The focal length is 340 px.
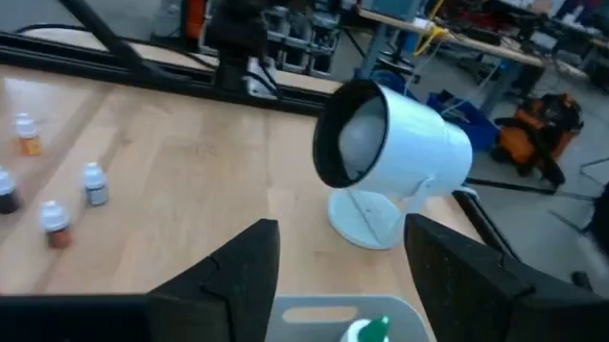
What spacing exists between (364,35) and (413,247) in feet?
12.806

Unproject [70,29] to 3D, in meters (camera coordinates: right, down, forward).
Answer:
(-0.429, -0.259, 0.620)

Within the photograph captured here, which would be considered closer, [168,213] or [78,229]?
[78,229]

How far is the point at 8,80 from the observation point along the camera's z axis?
481 millimetres

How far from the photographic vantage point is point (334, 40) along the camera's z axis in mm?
2152

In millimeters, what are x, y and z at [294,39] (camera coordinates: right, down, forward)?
(-63, -808, 2059)

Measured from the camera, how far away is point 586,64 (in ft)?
14.981

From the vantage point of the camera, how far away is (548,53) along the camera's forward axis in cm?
262.2

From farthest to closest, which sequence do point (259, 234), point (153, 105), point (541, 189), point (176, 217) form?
1. point (541, 189)
2. point (153, 105)
3. point (176, 217)
4. point (259, 234)

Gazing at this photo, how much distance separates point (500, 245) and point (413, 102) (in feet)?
0.848

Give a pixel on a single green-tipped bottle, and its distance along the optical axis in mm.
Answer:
(364, 337), 197 mm

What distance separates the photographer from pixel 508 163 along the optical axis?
2.660m

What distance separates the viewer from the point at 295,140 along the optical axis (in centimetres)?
55.2

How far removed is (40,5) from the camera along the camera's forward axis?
2721mm

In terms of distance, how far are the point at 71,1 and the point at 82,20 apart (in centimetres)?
2.5

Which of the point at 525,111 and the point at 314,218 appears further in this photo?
the point at 525,111

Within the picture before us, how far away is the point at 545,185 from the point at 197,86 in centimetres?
285.3

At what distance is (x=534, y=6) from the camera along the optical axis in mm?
3329
